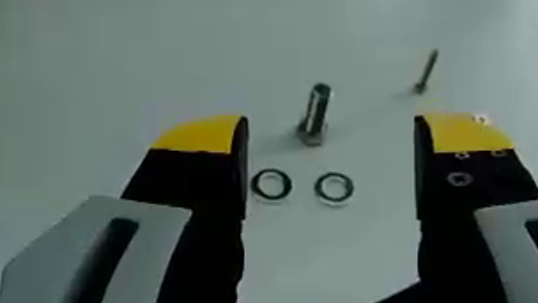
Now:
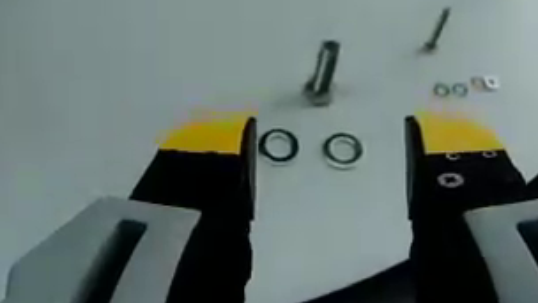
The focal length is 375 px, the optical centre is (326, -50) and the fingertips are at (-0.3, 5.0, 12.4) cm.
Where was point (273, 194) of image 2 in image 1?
[265, 228]
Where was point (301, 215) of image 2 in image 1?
[295, 249]
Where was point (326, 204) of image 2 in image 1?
[319, 239]
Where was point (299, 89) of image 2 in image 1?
[292, 130]
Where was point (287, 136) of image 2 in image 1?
[280, 175]
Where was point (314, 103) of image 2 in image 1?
[306, 144]
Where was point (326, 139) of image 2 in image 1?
[318, 178]
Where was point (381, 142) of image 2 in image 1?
[371, 179]
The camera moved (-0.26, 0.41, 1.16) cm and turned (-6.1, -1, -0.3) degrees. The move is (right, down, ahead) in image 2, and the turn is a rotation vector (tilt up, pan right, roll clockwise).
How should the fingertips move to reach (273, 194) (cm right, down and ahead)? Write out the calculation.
Match in image 1: (265, 228)
Lens distortion: too large to triangulate
Depth by eye ~ 24.9 cm
Right of the camera ~ -4.2 cm
Down from the camera ~ 19.1 cm
From the fingertips = (right, down, depth) - fingertips = (-4.2, 19.1, 24.9) - (-0.3, 5.0, 12.4) = (-3.9, 14.1, 12.5) cm
Between the fingers? no
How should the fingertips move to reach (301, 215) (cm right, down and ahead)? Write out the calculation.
Match in image 1: (295, 249)
Lens distortion: too large to triangulate
Depth by eye ~ 23.7 cm
Right of the camera ~ -1.9 cm
Down from the camera ~ 20.4 cm
From the fingertips = (right, down, depth) - fingertips = (-1.9, 20.4, 23.7) - (-0.3, 5.0, 12.4) = (-1.6, 15.4, 11.3) cm
Between the fingers? no
